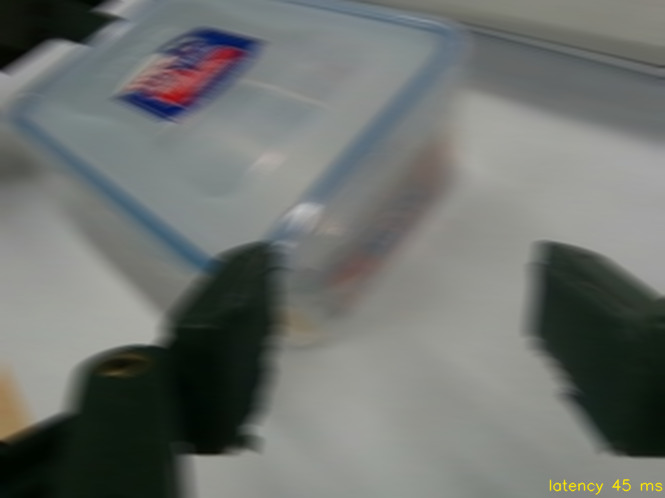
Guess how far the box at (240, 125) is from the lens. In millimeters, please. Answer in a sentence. The box at (240, 125) lies at roughly 163 mm from the camera.
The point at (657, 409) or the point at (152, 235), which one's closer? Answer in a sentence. Of the point at (152, 235) and the point at (657, 409), the shallower in depth is the point at (657, 409).
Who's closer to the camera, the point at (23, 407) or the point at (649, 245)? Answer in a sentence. In the depth comparison of the point at (23, 407) and the point at (649, 245), the closer one is the point at (649, 245).
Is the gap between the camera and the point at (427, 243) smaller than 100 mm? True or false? False
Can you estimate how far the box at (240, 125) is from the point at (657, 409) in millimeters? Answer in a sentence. distance from the point at (657, 409) to the box at (240, 125) is roughly 145 mm
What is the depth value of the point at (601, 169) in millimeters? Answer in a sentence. The point at (601, 169) has a depth from the camera of 187 mm.
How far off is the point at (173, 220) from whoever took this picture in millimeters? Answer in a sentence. The estimated depth of the point at (173, 220) from the camera is 150 mm.
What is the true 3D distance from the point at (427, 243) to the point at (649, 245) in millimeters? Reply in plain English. Straight-line distance, the point at (427, 243) to the point at (649, 245): 86 mm.
